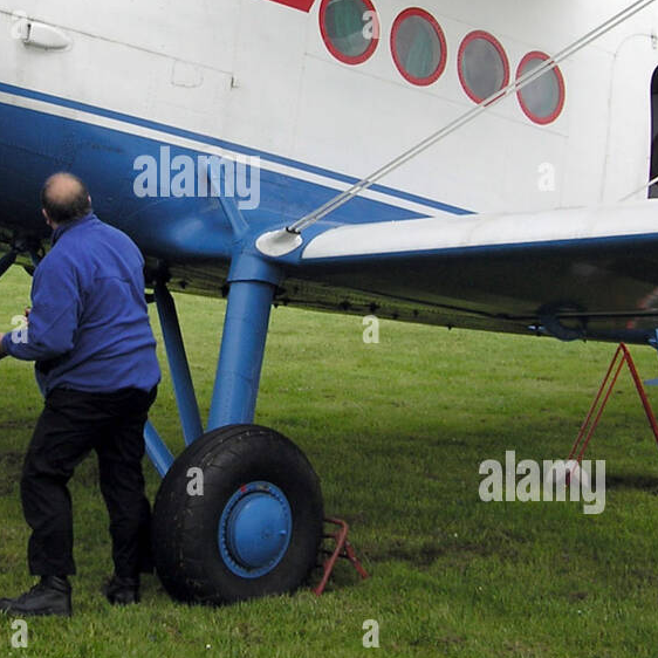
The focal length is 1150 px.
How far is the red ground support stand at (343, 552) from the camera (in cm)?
535.9
